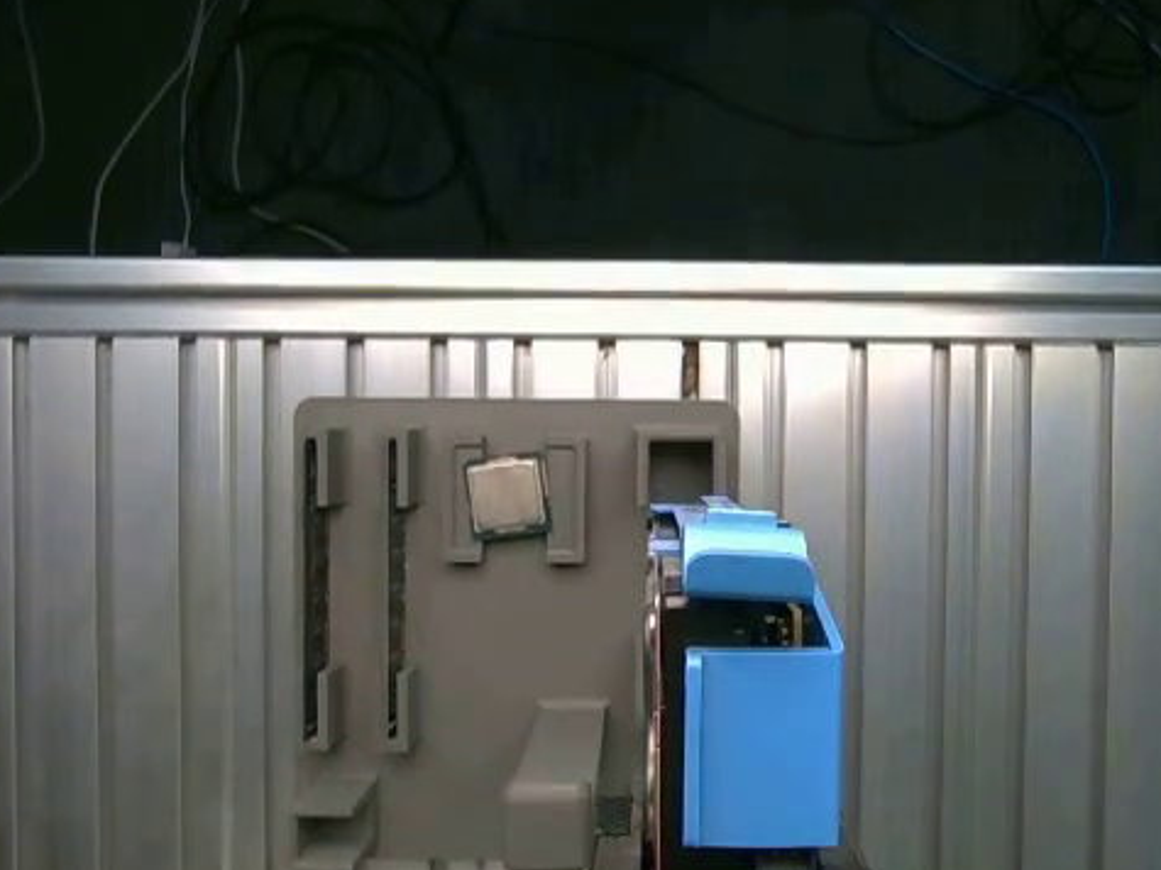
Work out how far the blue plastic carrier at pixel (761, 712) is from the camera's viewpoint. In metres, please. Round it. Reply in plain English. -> Relative to the camera, the blue plastic carrier at pixel (761, 712) sits at a depth of 0.11 m.
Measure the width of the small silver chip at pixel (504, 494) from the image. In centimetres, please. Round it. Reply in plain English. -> The real width of the small silver chip at pixel (504, 494) is roughly 3 cm.
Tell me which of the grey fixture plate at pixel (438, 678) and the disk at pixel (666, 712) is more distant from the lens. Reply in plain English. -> Of the grey fixture plate at pixel (438, 678) and the disk at pixel (666, 712), the one sitting further away is the grey fixture plate.
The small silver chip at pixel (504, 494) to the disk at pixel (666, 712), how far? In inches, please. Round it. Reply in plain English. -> The estimated distance from the disk at pixel (666, 712) to the small silver chip at pixel (504, 494) is 13 in.
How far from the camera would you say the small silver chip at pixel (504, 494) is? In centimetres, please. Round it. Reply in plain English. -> The depth of the small silver chip at pixel (504, 494) is 44 cm.
